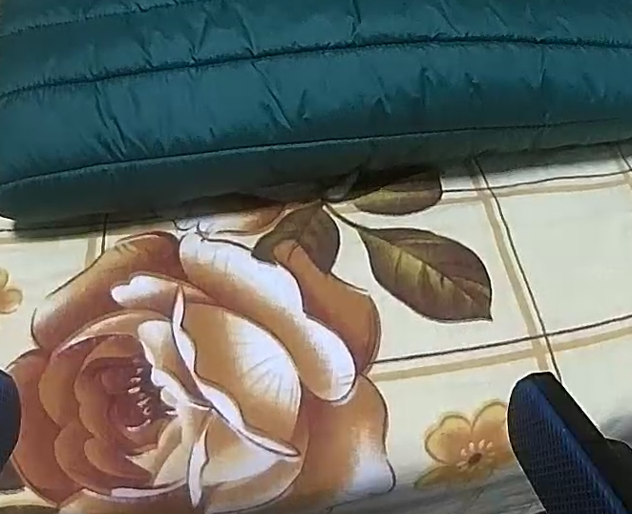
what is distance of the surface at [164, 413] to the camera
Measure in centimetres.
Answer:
~24.9 cm
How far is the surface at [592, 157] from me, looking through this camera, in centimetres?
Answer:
~35.5 cm
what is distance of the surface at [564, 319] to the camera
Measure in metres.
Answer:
~0.285 m
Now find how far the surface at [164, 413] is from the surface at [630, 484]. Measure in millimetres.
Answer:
~209 mm
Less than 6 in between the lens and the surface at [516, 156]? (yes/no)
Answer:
no
